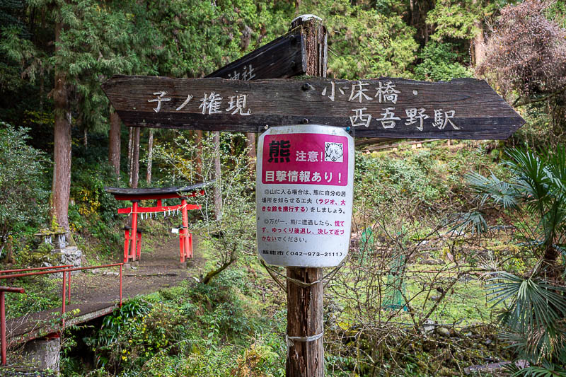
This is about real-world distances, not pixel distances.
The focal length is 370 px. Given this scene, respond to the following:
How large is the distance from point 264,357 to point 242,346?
186cm

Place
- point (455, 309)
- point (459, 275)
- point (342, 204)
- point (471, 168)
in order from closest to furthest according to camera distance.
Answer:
point (342, 204)
point (459, 275)
point (455, 309)
point (471, 168)

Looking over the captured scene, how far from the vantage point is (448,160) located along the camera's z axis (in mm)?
13656

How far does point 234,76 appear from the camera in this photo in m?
2.34

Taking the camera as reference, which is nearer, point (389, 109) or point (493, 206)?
point (389, 109)

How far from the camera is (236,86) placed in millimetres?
2141

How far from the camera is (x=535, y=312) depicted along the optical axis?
11.1ft

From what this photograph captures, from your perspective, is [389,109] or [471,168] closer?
[389,109]

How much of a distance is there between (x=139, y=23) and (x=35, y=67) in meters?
2.98

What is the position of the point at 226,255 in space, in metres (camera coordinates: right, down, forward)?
(-1.04, 1.24, 6.87)

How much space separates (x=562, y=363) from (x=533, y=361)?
28 cm

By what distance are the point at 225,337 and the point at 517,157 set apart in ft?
16.4

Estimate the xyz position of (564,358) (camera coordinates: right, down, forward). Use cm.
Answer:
(267, 161, 351)

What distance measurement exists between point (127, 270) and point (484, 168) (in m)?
11.1

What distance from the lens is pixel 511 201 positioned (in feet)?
13.7

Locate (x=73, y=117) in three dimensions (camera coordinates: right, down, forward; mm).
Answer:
(-6288, -2149, 11156)

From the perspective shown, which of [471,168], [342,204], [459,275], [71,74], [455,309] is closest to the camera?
[342,204]

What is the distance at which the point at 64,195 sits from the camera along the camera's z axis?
387 inches

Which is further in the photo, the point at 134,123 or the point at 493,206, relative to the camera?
the point at 493,206

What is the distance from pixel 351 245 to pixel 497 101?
279 inches

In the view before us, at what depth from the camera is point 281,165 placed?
1.99m

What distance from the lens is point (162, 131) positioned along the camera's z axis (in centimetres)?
1380

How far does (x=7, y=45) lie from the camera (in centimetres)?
899
